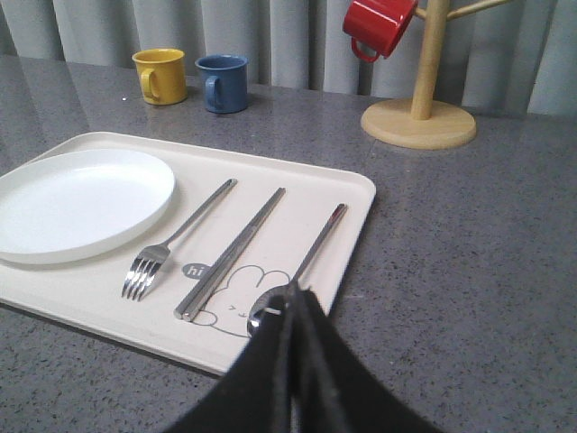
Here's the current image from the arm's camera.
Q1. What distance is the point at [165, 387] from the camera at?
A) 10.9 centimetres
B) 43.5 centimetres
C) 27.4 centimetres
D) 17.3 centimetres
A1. C)

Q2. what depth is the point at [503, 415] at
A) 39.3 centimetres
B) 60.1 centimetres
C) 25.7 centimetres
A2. C)

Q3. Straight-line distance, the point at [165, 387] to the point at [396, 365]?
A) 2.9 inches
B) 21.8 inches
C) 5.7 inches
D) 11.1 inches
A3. C)

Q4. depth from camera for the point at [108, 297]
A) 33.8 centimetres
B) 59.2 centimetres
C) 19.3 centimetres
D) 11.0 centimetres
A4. A)

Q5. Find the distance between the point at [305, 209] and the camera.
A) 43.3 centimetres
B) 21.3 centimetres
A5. A)

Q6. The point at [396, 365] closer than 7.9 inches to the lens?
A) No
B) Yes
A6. A)

